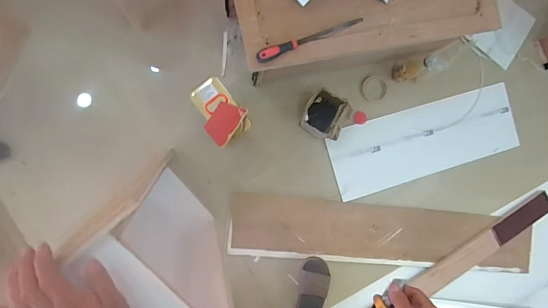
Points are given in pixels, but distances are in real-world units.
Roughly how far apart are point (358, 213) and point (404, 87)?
47.0cm

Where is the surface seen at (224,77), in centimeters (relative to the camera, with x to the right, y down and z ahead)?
(-16.0, -24.5, 107.9)

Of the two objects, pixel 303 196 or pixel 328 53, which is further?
pixel 303 196

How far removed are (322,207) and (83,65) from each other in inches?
33.61

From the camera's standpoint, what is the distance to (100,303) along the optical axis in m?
0.36

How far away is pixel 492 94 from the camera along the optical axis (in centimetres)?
118.6

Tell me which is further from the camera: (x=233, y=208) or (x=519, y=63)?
(x=519, y=63)

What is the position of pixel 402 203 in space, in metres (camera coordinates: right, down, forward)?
(0.473, 0.181, 1.193)

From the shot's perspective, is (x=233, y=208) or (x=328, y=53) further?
(x=233, y=208)

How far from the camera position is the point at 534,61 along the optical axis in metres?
1.22

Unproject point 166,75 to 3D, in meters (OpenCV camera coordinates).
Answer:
(-0.332, -0.243, 1.039)

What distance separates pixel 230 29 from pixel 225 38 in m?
0.03

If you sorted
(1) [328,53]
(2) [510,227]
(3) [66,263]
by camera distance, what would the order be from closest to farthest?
1. (3) [66,263]
2. (1) [328,53]
3. (2) [510,227]

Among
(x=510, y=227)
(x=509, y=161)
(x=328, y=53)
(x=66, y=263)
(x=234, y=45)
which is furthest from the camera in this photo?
(x=509, y=161)

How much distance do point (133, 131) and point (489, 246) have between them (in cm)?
128.0

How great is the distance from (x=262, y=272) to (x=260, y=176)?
31.6cm

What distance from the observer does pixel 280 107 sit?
42.50 inches

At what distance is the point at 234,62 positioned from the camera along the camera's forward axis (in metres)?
1.08

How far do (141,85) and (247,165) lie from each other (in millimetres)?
407

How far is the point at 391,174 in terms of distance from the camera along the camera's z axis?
1.15 m

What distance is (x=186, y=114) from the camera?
3.498 ft

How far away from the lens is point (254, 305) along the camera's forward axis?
1.06 m

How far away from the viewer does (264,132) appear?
1.09 m
